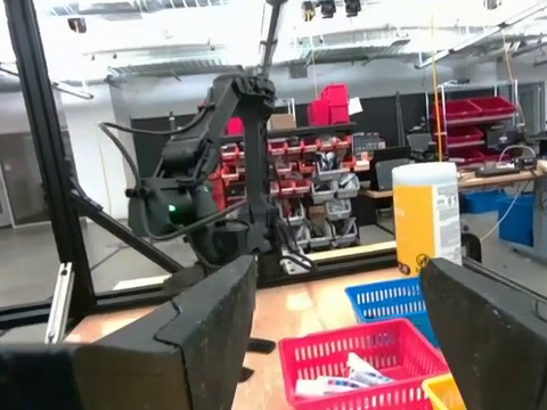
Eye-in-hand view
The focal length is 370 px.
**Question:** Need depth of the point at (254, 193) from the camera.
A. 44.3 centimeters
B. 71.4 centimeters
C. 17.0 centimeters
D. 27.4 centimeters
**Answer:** B. 71.4 centimeters

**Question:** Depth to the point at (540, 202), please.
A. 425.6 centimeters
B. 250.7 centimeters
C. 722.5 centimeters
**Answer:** B. 250.7 centimeters

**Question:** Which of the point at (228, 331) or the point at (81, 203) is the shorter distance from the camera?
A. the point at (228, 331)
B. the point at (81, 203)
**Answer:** A. the point at (228, 331)

